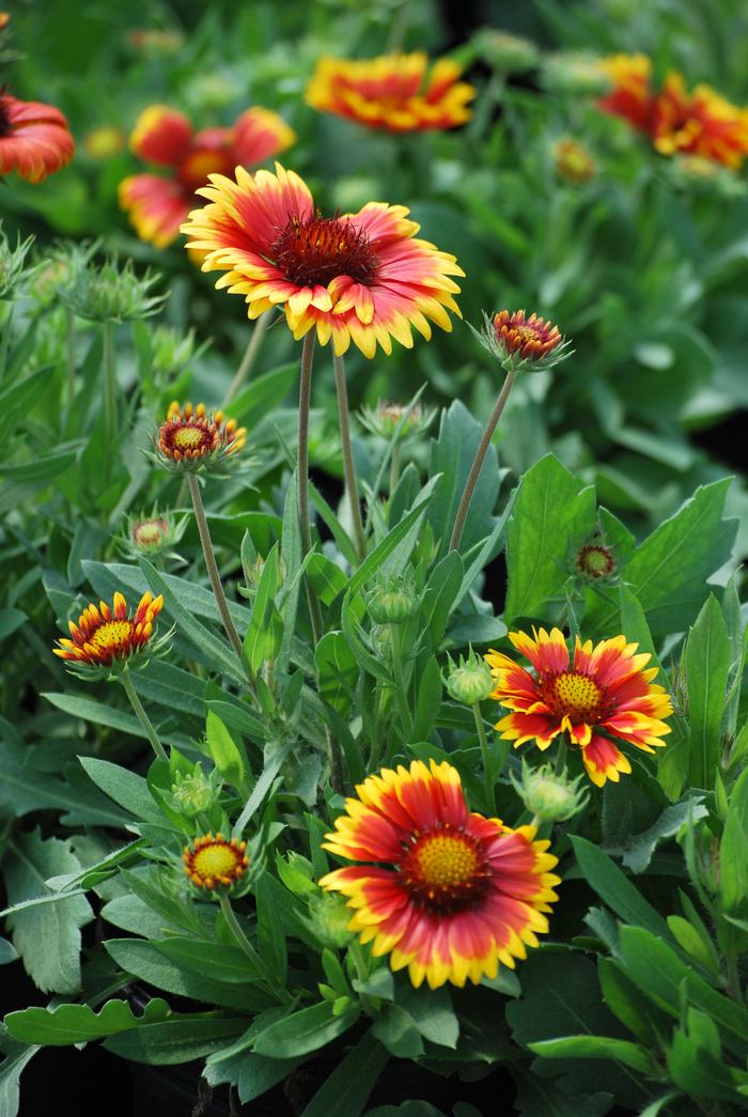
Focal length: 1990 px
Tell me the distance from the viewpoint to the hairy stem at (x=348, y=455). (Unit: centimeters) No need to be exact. 52
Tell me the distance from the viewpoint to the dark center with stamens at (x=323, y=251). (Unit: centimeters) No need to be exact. 49
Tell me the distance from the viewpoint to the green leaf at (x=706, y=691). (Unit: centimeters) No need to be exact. 50
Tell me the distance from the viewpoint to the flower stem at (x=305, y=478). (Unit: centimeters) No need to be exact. 50
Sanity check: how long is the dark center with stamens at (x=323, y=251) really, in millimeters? 27
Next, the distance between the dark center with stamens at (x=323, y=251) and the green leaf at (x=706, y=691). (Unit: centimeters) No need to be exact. 15
